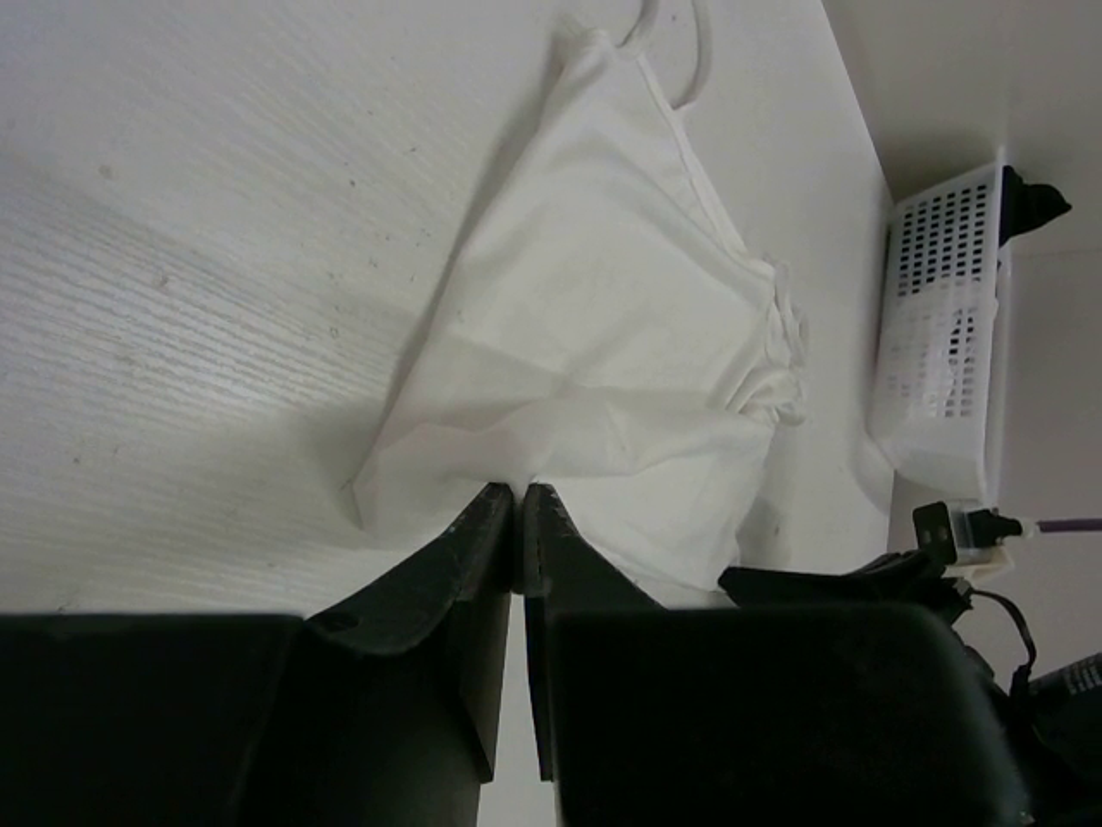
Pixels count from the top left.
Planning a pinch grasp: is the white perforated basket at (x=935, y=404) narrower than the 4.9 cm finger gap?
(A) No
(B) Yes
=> A
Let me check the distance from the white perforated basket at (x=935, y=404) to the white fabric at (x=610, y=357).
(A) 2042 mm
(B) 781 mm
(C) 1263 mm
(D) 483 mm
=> D
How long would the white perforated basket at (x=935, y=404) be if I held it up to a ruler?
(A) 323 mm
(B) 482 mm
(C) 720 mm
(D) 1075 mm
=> A
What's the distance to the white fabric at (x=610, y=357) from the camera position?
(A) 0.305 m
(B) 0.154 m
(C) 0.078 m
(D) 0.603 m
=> A
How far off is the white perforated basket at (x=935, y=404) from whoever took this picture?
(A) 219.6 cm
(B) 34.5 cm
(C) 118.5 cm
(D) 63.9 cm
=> D
